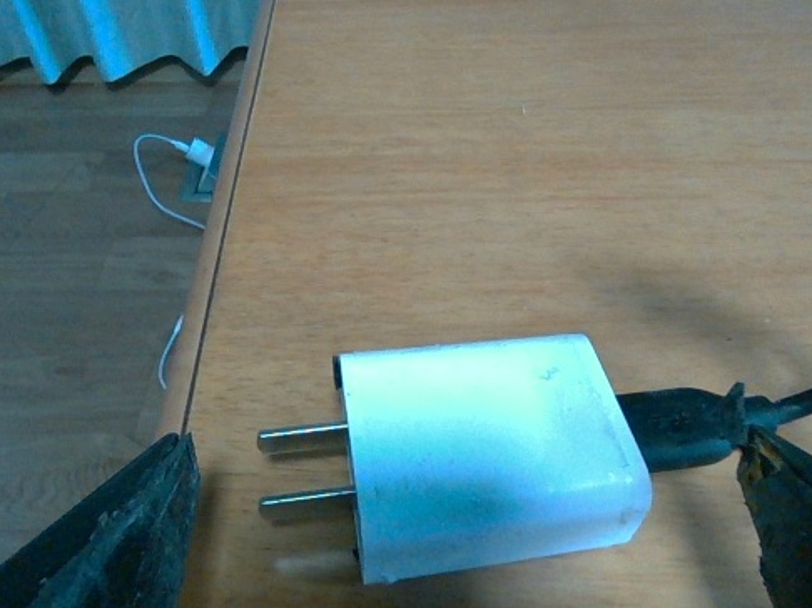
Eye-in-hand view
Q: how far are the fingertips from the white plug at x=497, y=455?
about 1.0 centimetres
